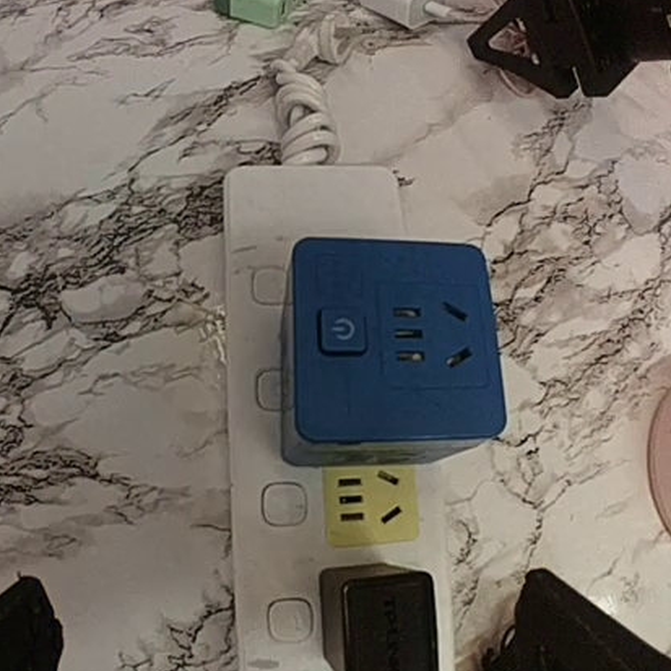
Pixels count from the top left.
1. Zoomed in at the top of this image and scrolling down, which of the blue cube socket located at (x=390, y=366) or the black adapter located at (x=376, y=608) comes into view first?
the blue cube socket
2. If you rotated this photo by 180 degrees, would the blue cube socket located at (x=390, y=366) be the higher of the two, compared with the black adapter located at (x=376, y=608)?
no
